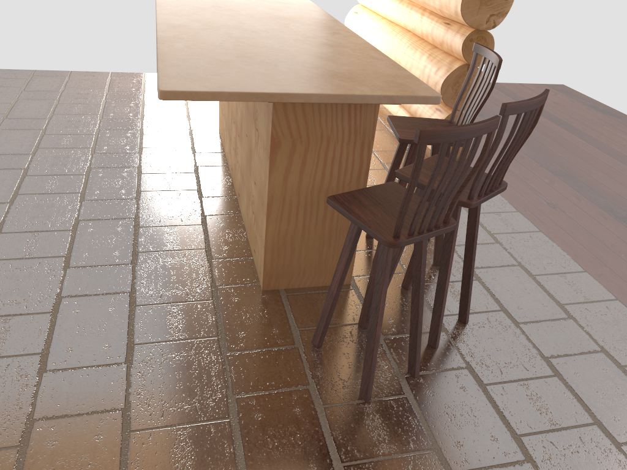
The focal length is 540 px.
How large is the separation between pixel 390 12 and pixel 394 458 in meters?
4.94

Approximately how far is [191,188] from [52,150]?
1302mm

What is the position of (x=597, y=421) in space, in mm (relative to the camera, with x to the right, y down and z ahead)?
(1310, 863, 2506)

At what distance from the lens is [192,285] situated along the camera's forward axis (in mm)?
3091

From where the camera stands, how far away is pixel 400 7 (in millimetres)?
5654

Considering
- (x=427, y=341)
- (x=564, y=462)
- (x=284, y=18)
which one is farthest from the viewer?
(x=284, y=18)

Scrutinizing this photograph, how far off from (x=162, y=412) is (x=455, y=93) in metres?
3.68

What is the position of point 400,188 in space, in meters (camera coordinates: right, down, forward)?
(0.39, -0.21, 2.46)

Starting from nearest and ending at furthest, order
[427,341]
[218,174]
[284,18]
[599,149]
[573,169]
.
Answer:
[427,341], [284,18], [218,174], [573,169], [599,149]

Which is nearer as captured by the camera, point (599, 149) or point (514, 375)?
point (514, 375)

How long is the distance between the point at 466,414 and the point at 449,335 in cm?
53

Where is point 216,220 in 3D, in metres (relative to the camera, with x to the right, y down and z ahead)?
(-0.67, -0.10, 3.73)

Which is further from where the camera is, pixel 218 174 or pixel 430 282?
pixel 218 174

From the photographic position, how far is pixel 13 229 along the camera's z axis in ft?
11.2

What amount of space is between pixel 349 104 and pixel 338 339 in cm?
119

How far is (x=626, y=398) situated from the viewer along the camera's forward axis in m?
2.65

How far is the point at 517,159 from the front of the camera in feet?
17.2

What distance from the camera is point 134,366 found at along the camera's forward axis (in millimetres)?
2526

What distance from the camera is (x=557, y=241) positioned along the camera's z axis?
3937mm

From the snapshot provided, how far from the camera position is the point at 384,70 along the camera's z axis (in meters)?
2.65

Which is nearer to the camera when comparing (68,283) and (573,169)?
(68,283)

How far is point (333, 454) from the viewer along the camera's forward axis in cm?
222

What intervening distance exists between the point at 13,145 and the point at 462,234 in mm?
3642
